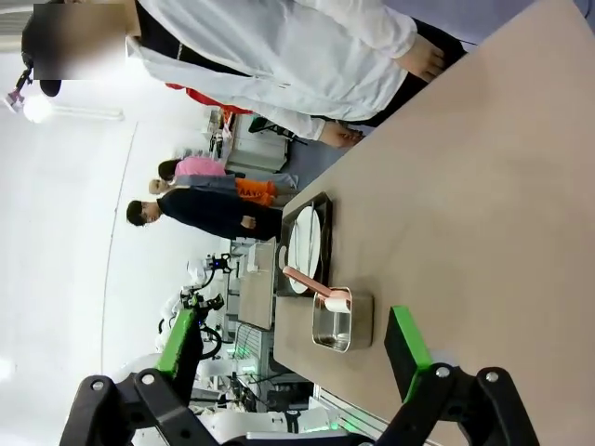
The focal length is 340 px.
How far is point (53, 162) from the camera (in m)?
3.813
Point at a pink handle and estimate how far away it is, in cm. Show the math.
Pixel: (317, 287)
Endpoints: (284, 268), (329, 294)
Apparent size = √((329 - 284)² + (294 - 268)²) = 52 px
Real size ≈ 10.6 cm
Depth = focal length · real size / apparent size = 340 · 10.6 / 52 = 69.3 cm
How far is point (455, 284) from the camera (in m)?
0.440
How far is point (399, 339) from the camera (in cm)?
12.7
